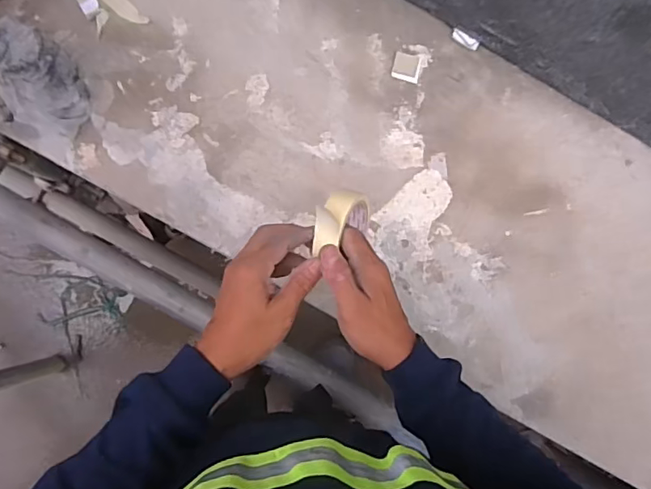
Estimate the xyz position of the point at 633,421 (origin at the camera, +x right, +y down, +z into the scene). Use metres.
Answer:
(0.429, 0.246, 0.694)

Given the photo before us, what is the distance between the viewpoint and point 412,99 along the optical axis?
71.4 cm

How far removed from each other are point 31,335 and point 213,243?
104.2cm

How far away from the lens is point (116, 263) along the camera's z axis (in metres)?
0.77

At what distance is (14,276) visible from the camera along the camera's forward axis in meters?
1.44

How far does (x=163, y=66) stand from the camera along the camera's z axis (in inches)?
27.72

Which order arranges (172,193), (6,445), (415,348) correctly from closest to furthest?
1. (415,348)
2. (172,193)
3. (6,445)

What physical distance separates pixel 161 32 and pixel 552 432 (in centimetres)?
75.5

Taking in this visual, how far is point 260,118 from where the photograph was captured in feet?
2.30

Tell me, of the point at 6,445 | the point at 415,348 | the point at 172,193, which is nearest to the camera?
the point at 415,348

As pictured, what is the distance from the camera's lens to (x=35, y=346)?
1.45 meters

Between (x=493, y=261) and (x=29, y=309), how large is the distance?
1295 mm

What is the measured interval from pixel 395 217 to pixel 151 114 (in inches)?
13.94

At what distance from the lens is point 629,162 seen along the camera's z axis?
71.3 cm

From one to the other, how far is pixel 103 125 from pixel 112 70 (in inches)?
2.96

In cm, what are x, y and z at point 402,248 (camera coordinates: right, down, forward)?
(10.5, 0.5, 69.5)

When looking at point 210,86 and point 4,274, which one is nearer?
point 210,86

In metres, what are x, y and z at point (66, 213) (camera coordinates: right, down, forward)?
(-0.581, -0.070, 1.184)

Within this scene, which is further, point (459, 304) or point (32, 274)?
point (32, 274)

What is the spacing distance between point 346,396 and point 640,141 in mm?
563

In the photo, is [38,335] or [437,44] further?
[38,335]

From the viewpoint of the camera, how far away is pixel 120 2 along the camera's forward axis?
2.322 ft

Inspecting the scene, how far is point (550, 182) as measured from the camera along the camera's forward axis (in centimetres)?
71.3
